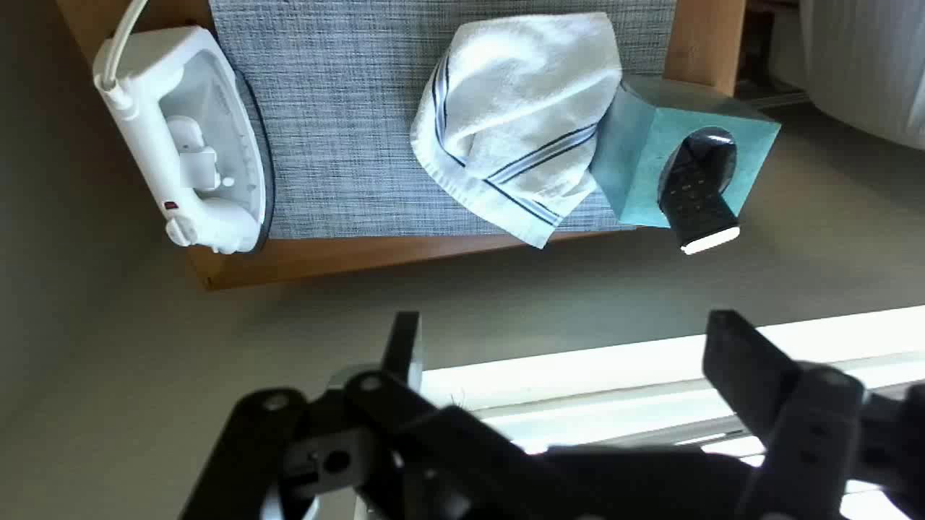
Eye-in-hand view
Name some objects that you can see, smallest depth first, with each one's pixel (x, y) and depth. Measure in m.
- teal tissue box: [641, 135], 0.465 m
- white clothes iron: [192, 126], 0.503 m
- white striped towel: [506, 121], 0.541 m

